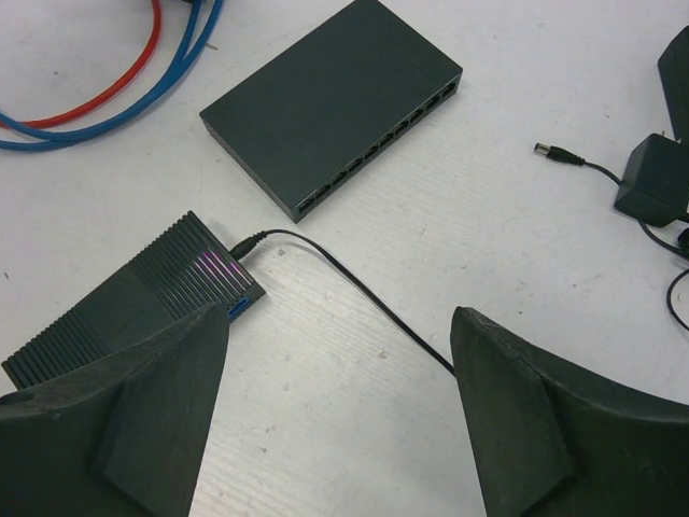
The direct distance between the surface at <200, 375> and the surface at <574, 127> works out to 32.1 cm.
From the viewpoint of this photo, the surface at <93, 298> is 27.7 cm away.
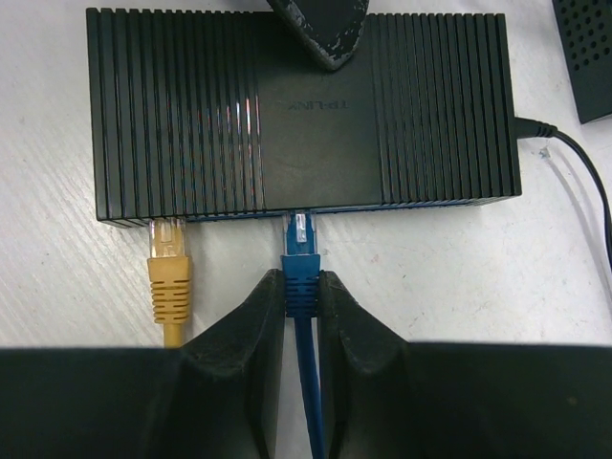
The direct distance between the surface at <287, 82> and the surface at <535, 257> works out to 12.4 cm.
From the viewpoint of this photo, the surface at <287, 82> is 13.4 cm away.
